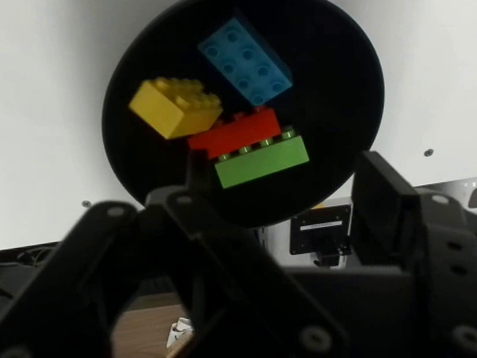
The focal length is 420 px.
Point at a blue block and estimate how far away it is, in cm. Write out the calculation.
Location: (246, 63)
Endpoints: (216, 29), (277, 95)
Span in pixels = √((277 − 216)² + (95 − 29)²) = 90 px
Physical span ≈ 5.8 cm
Distance from the camera = focal length × physical span / span in pixels = 420 × 5.8 / 90 = 27.1 cm
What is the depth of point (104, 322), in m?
0.093
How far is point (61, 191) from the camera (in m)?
0.353
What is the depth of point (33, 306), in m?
0.082
